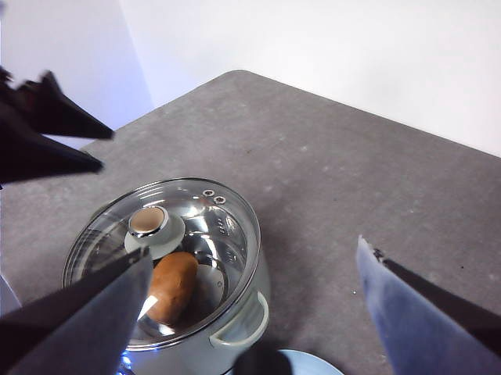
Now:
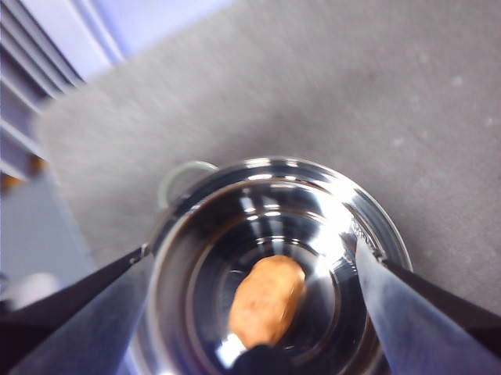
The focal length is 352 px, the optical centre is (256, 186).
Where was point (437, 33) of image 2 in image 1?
[289, 123]
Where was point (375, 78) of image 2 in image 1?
[251, 152]
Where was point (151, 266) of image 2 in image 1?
on the gripper
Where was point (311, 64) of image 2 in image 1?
[207, 149]
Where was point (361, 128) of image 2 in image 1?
[243, 183]
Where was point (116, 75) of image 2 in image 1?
hidden
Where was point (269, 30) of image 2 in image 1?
[175, 131]
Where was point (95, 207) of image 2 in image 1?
[27, 267]
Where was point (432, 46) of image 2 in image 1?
[287, 131]
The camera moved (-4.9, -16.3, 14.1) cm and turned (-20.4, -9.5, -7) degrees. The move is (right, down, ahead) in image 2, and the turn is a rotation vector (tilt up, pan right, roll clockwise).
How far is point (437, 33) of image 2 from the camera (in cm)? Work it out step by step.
Match in image 1: (289, 123)
Lens distortion: small
Corrected for the turn = (289, 123) rotated by (20.4, 9.5, 7) degrees = (377, -17)
Shift in x = 377 − 437 = -60 px
Pixels from centre = 377 − 256 = 121 px
Depth = (focal length × move right − pixels from centre × move ahead) / shift = (352 × (-4.9) − 121 × 14.1) / (-60) = (-1724.8 − 1706.1) / (-60) = -3430.9 / (-60) = 57.2 cm
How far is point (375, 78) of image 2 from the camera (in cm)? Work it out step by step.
Match in image 1: (251, 152)
Lens distortion: small
Corrected for the turn = (251, 152) rotated by (20.4, 9.5, 7) degrees = (326, 17)
Shift in y = 17 − 78 = -61 px
Pixels from centre = 17 − 186 = -169 px
Depth = (focal length × move down − pixels from centre × move ahead) / shift = (352 × (-16.3) − (-169) × 14.1) / (-61) = (-5737.6 − (-2382.9)) / (-61) = -3354.7 / (-61) = 55.0 cm
